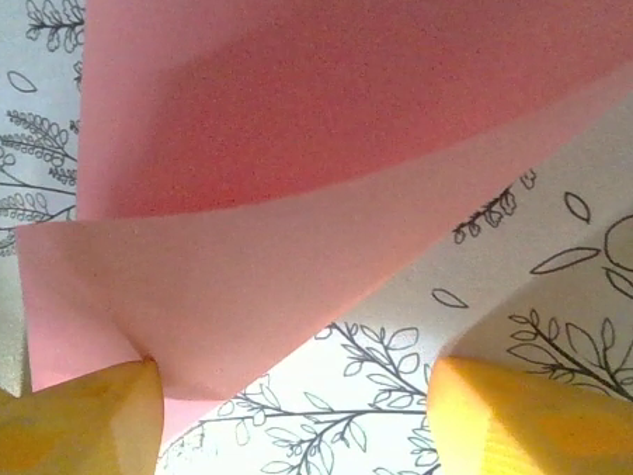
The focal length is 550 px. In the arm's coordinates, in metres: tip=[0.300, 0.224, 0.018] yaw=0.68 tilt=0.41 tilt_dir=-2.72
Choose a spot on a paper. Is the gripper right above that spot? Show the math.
Paper: pixel (354, 21)
Where the gripper would land: (317, 358)
Error right in the image ≈ 0.007 m
Error up in the image ≈ 0.060 m
Image right, in the arm's axes = (cos(yaw), sin(yaw)) = (cos(0.68), sin(0.68)) = (0.778, 0.629)
Image up, in the arm's axes = (-sin(yaw), cos(yaw)) = (-0.629, 0.778)
Move = error right · image right + error up · image up = 0.007 · (0.778, 0.629) + 0.060 · (-0.629, 0.778) = (-0.032, 0.051) m
Target = tip + move = (0.300, 0.224) + (-0.032, 0.051) = (0.268, 0.275) m
Length of the move = √((-0.032)² + 0.051²) = 0.060 m
Lined up (within 0.02 m)? 0.060 ≥ 0.02, so no
